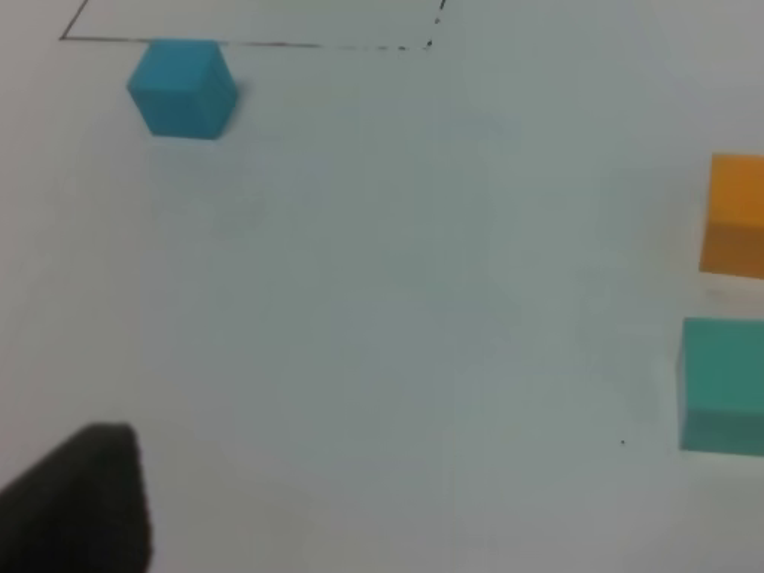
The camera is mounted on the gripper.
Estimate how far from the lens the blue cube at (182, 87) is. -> 48.1 cm
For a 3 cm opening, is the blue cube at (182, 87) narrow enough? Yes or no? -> no
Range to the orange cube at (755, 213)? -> 39.0 cm
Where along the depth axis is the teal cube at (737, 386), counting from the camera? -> 34.5 cm
